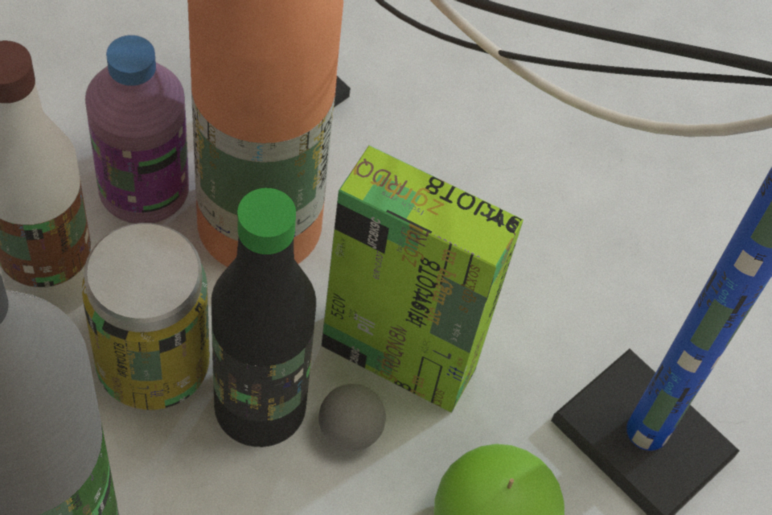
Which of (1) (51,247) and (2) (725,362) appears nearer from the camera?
(1) (51,247)

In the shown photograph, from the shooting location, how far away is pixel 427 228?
0.78 metres

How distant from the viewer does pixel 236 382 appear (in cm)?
83.8

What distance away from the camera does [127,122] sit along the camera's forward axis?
89.7 centimetres

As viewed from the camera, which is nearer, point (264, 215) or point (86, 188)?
point (264, 215)

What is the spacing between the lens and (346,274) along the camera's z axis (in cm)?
86.0

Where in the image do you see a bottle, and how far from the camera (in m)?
(262, 327), 0.783 m

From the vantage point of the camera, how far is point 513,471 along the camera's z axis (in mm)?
839

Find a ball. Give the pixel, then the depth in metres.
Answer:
(352, 417), 0.882 metres

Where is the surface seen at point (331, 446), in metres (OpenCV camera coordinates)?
(-0.035, 0.122, 0.915)

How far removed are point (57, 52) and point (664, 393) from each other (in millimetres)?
518

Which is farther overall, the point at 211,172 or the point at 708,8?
the point at 708,8

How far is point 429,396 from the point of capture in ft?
3.05

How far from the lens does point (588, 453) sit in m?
0.92

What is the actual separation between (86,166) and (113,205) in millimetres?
50

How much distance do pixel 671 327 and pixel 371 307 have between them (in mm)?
234

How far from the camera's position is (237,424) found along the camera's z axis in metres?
0.89

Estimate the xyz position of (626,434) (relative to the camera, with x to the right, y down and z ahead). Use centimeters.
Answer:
(15.7, 11.5, 92.2)

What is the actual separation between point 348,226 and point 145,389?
177mm
